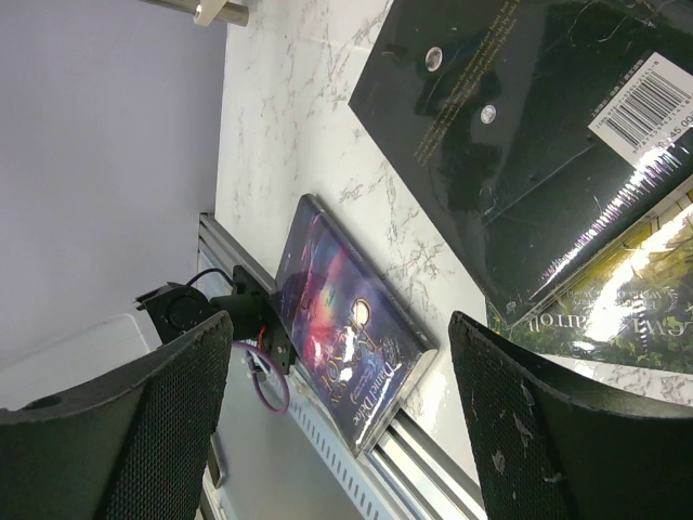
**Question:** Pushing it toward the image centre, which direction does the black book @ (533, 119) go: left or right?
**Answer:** left

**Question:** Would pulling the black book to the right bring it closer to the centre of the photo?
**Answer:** no

